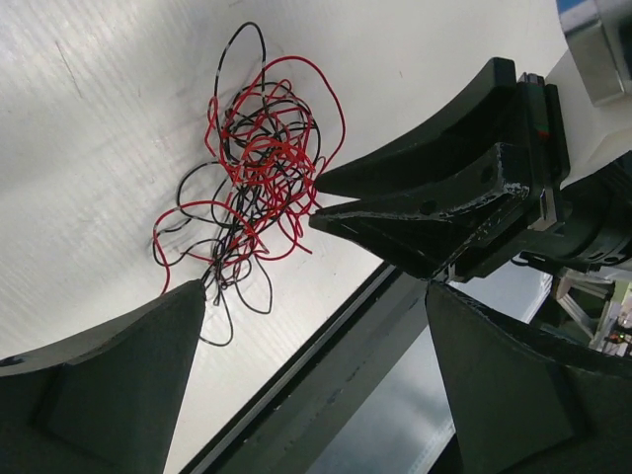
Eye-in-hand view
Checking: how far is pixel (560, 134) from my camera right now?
I'd say 159 mm.
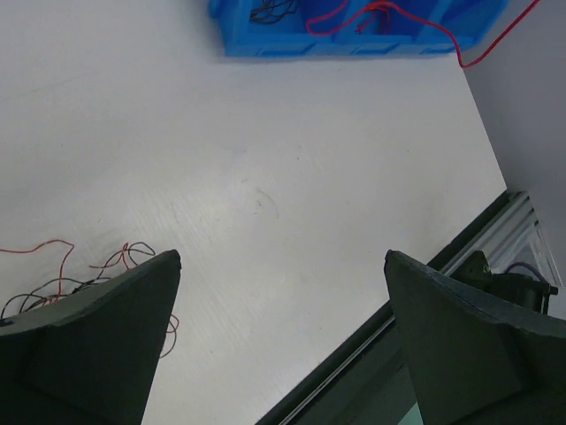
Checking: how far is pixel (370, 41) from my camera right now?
I'd say 472 mm.
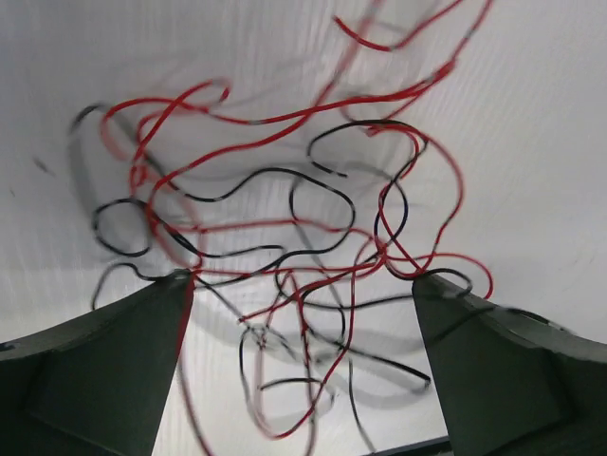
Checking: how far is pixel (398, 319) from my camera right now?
I'd say 225 mm.
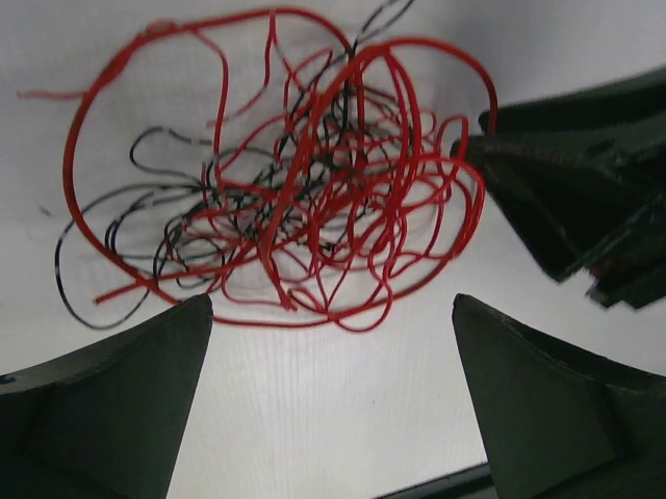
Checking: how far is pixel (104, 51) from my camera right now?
I'd say 152 mm.
